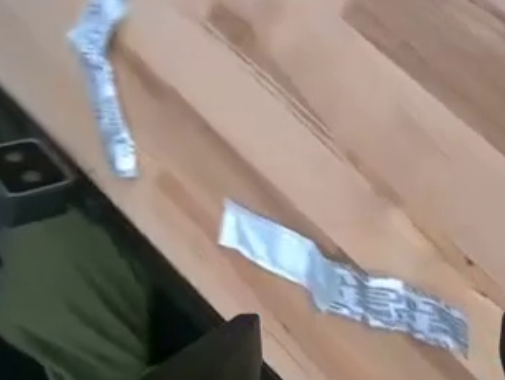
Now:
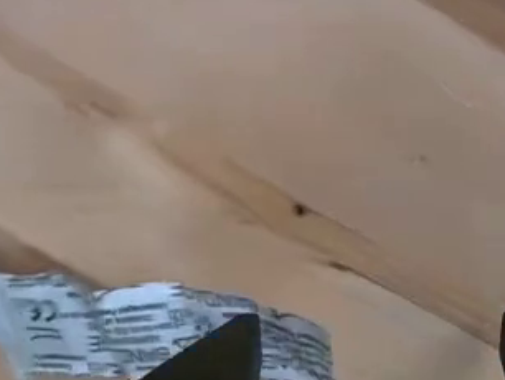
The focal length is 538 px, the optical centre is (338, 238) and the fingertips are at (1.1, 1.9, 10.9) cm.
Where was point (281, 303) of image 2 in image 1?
[450, 302]
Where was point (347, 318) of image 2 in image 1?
[480, 318]
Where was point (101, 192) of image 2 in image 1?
[380, 234]
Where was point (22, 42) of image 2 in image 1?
[366, 164]
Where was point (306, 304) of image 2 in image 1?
[461, 306]
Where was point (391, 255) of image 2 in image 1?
out of view
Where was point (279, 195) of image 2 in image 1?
[462, 255]
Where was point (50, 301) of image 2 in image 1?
[342, 276]
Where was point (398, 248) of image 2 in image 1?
out of view
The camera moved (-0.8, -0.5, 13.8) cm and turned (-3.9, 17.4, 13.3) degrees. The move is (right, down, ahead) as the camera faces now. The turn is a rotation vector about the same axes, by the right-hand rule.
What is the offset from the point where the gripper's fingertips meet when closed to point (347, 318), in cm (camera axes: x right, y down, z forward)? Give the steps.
In image 1: (480, 318)
Lens distortion: small
Without the rotation = (480, 318) rotated by (3.9, -17.4, -13.3) degrees = (324, 264)
Shift in y = 264 - 318 = -54 px
Pixels from centre = 264 - 238 = 26 px
Depth = (focal length * move down - pixels from centre * move ahead) / shift = (538 * (-0.5) - 26 * 13.8) / (-54) = (-269 - 358.8) / (-54) = -627.8 / (-54) = 11.6 cm
Right of the camera = (x - centre x) * depth / focal length = (347 - 338) * 11.6 / 538 = 0.2 cm
Down from the camera = (y - centre y) * depth / focal length = (318 - 238) * 11.6 / 538 = 1.7 cm
From the fingertips = (right, down, depth) - fingertips = (0.2, 1.7, 11.6) - (1.1, 1.9, 10.9) = (-0.9, -0.2, 0.7) cm
Between the fingers? maybe
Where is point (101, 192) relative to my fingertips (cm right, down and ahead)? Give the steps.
In image 1: (380, 234)
Lens distortion: small
Without the rotation = (380, 234) rotated by (3.9, -17.4, -13.3) degrees = (209, 206)
Shift in x = 209 - 101 = 108 px
Pixels from centre = 209 - 338 = -129 px
Depth = (focal length * move right - pixels from centre * move ahead) / shift = (538 * (-0.8) - (-129) * 13.8) / 108 = (-430.4 - (-1780.2)) / 108 = 1349.8 / 108 = 12.5 cm
Right of the camera = (x - centre x) * depth / focal length = (101 - 338) * 12.5 / 538 = -5.5 cm
Down from the camera = (y - centre y) * depth / focal length = (192 - 238) * 12.5 / 538 = -1.1 cm
From the fingertips = (right, down, depth) - fingertips = (-5.5, -1.1, 12.5) - (1.1, 1.9, 10.9) = (-6.6, -3.0, 1.6) cm
Between the fingers? no
